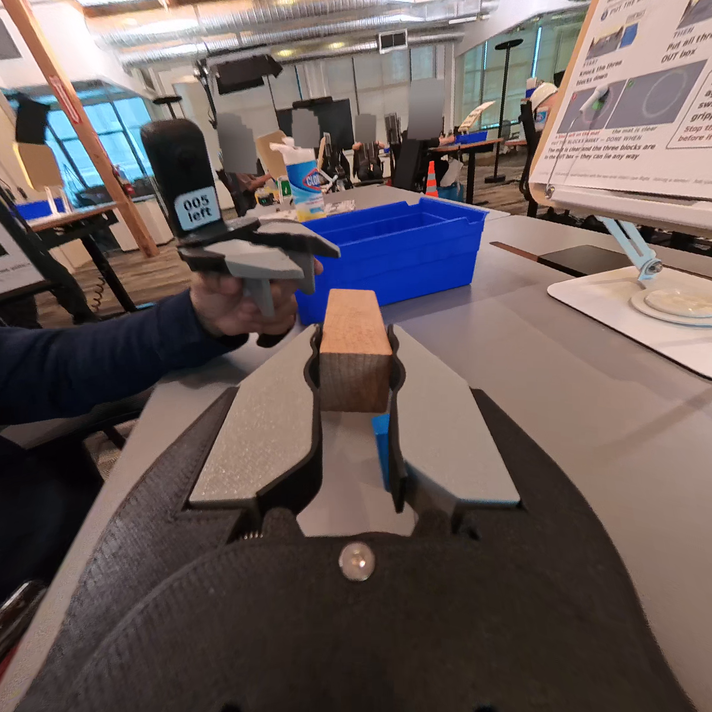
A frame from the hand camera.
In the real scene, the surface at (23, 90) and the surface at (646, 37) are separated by 737.0 cm, point to point.
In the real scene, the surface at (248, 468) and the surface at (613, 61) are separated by 45.2 cm, point to point.
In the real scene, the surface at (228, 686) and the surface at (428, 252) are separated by 42.4 cm, point to point.
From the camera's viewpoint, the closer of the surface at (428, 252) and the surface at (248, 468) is the surface at (248, 468).
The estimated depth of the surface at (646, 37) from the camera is 25.2 cm.
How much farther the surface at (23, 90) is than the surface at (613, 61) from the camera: 402.3 cm.
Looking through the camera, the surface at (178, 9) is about 436.3 cm away.
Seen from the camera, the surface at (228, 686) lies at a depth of 3.8 cm.
